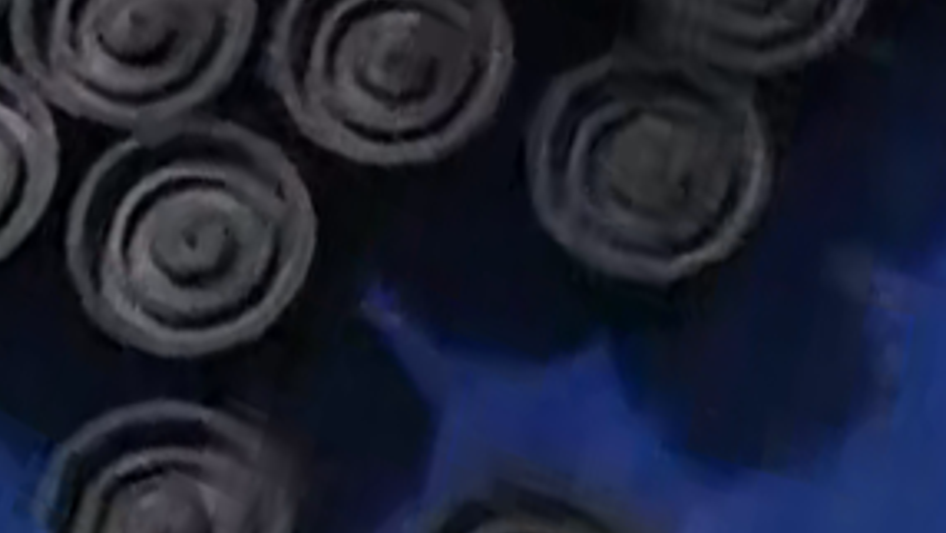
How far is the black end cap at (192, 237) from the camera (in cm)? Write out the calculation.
Endpoints: (65, 237), (316, 237)
Real size ≈ 3.6 cm
Size in the image = 316 - 65 = 251 px
Focal length ≈ 2230 px
Depth = focal length * real size / size in the image = 2230 * 3.6 / 251 = 32.0 cm
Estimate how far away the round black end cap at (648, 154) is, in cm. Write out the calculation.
Endpoints: (525, 168), (773, 168)
Real size ≈ 3.7 cm
Size in the image = 773 - 525 = 248 px
Depth = focal length * real size / size in the image = 2230 * 3.7 / 248 = 33.3 cm
